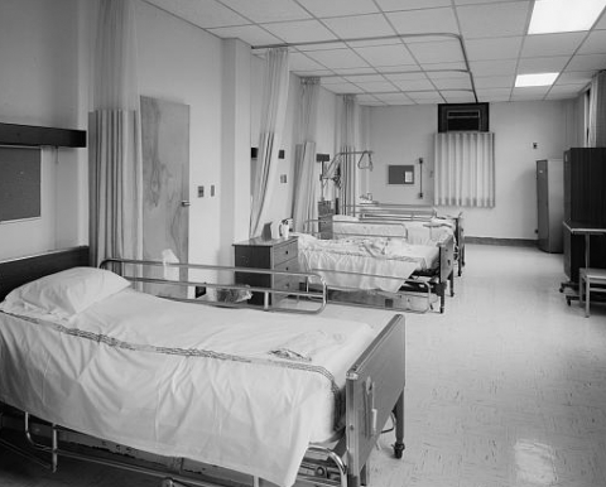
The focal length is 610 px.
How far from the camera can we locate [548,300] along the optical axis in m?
6.88

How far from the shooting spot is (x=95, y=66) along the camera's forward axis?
13.2ft

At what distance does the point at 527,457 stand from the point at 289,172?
18.4 ft

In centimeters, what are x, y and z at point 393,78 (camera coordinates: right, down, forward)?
(128, -234, 857)

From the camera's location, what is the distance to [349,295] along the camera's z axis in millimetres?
6959

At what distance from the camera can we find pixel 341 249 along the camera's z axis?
263 inches

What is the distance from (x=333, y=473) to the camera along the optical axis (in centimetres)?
240

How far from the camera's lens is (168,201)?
523cm

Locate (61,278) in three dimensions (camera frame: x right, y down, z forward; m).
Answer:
(-1.39, 0.20, 3.50)

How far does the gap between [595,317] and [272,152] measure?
3.66 m

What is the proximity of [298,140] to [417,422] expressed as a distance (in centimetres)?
491

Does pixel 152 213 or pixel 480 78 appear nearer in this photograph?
pixel 152 213

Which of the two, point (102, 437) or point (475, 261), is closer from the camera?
point (102, 437)

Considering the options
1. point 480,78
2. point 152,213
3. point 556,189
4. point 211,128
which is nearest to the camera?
point 152,213

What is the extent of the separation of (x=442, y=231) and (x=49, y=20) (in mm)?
5749

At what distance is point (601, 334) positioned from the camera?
542cm

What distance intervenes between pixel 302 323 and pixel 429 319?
2.99 meters

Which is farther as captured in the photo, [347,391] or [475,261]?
[475,261]

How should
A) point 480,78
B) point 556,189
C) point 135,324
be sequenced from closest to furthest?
point 135,324 → point 480,78 → point 556,189

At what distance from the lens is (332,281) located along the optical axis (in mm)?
6447

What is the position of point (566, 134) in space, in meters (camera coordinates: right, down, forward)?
(4.92, -2.04, 11.27)

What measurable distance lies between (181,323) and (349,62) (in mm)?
4945

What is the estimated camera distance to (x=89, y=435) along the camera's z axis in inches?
109
